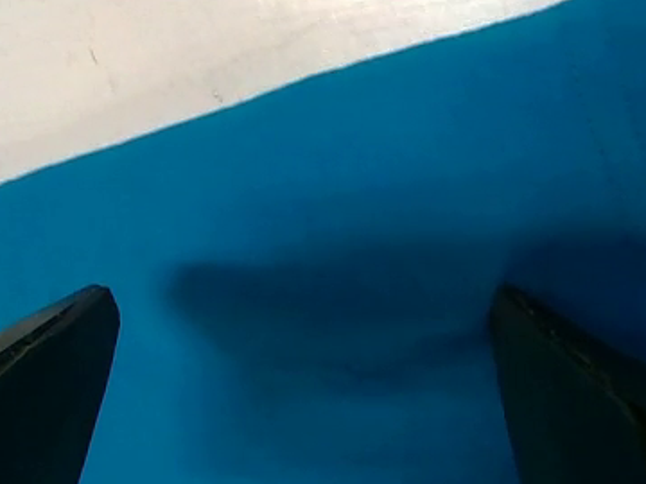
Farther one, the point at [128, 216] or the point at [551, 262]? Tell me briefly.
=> the point at [128, 216]
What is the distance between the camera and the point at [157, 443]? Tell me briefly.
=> 8.0 inches.
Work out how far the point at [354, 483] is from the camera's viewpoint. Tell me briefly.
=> I'd estimate 7.1 inches.
